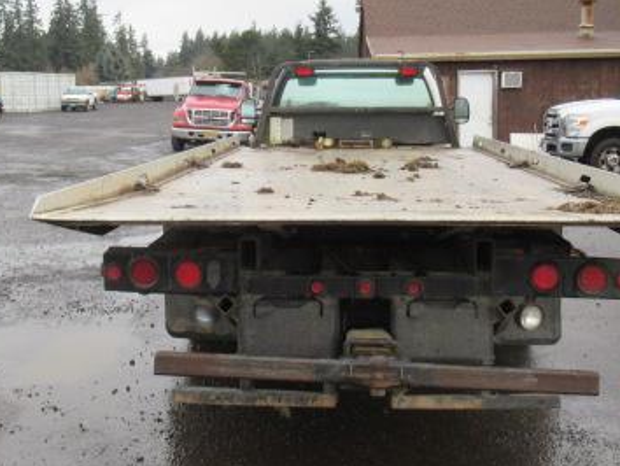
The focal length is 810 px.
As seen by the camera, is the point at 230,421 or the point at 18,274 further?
the point at 18,274

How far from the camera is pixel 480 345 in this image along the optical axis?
3.55 meters

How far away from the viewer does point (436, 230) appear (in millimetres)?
3539

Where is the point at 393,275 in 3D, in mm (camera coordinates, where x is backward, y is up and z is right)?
(-3480, -184, 358)

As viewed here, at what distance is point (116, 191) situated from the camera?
4115mm

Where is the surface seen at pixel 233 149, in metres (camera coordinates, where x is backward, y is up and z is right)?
(-6.90, 0.71, -0.65)

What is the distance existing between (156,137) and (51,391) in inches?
927

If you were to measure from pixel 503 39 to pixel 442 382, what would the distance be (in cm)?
2208

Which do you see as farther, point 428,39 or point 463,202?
point 428,39

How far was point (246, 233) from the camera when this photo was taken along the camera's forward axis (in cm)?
353

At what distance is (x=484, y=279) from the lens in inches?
136

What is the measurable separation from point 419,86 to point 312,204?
13.4 feet

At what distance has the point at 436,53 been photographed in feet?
70.8

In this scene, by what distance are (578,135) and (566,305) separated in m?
8.39

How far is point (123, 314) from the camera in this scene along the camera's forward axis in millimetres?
6721

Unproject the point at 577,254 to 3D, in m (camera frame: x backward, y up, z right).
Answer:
(-3.53, -0.10, 1.16)

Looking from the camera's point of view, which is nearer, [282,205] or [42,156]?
[282,205]

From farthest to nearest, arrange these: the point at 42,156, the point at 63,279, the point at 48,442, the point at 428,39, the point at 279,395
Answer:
the point at 428,39 > the point at 42,156 > the point at 63,279 > the point at 48,442 > the point at 279,395

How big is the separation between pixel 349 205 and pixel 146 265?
935 mm

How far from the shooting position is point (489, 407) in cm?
339

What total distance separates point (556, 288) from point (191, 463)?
78.2 inches

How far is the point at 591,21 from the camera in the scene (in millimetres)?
23452

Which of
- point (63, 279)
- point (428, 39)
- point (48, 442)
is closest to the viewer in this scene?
point (48, 442)
